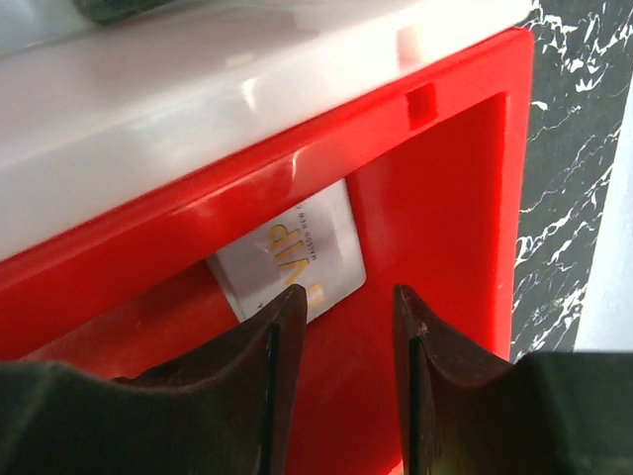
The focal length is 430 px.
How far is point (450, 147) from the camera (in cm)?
11.0
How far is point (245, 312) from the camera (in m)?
0.158
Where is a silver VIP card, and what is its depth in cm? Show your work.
Pixel: (291, 252)
Edges: (230, 305), (356, 232)
Apparent size = sqrt((356 - 230)**2 + (305 - 232)**2) = 146 px
Real size ~ 5.6 cm
Distance = focal length * real size / apparent size = 430 * 5.6 / 146 = 16.5 cm
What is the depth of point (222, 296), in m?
0.154
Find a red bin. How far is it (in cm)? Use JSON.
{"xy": [442, 197], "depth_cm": 12.2}
